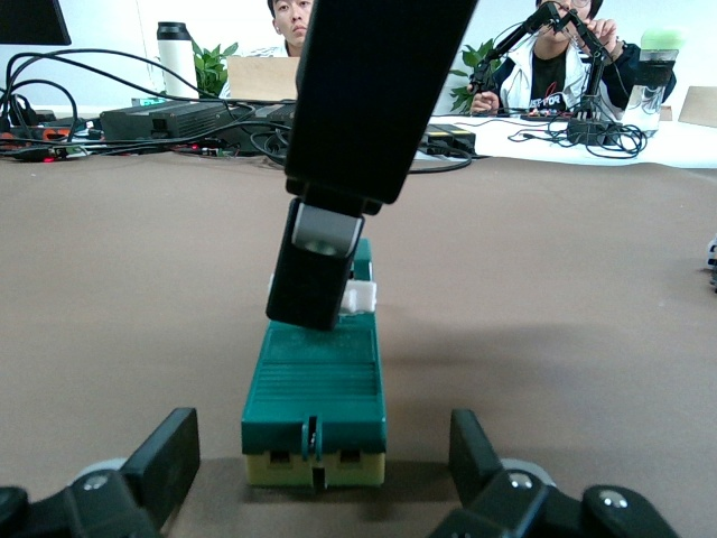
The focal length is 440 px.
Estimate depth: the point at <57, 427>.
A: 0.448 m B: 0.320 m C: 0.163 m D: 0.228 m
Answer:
C: 0.163 m
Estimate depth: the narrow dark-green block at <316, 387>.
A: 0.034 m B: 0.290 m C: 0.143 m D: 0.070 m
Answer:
C: 0.143 m
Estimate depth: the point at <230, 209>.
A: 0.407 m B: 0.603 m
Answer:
A: 0.407 m
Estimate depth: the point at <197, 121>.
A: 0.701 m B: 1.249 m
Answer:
A: 0.701 m
